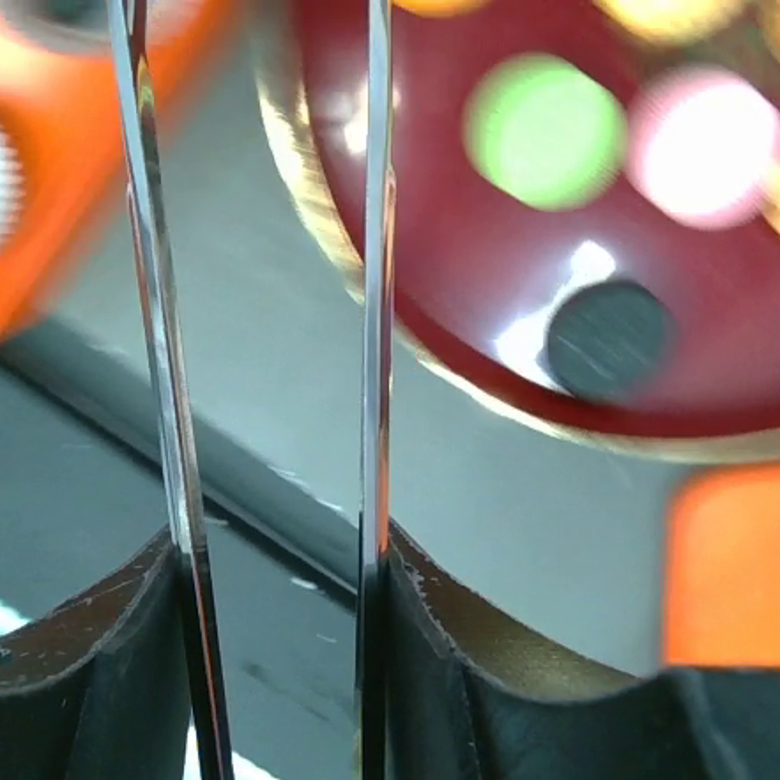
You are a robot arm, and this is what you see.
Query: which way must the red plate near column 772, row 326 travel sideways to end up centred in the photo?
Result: left
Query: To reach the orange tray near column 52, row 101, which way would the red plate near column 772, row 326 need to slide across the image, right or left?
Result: left
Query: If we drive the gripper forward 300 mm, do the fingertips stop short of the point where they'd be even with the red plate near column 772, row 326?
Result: No.
